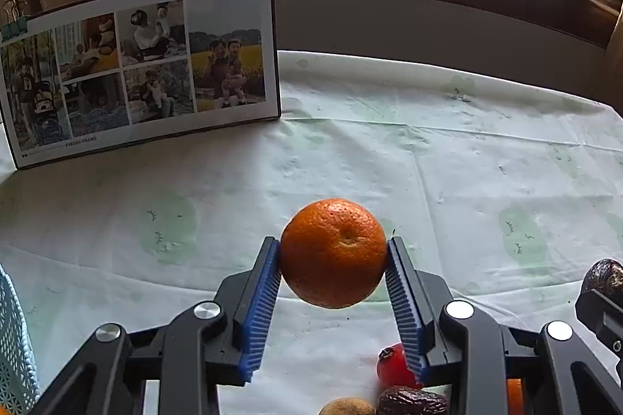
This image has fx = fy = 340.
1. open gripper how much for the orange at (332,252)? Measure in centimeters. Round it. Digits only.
4
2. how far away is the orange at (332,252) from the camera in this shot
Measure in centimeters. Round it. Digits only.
11
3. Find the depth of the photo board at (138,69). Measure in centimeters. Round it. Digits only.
26
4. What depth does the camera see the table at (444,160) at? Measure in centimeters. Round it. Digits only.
30
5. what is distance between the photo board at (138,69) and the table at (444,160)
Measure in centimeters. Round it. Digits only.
29
